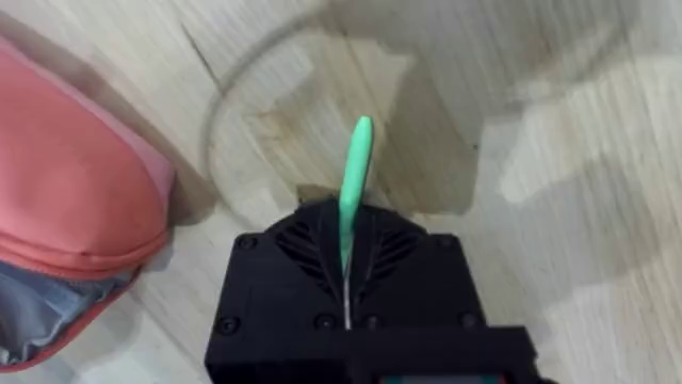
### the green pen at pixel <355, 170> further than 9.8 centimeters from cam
yes

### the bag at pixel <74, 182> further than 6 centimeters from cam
yes

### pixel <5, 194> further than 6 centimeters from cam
yes

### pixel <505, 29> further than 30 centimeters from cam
no

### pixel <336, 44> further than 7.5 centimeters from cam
yes

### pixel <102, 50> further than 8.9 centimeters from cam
yes

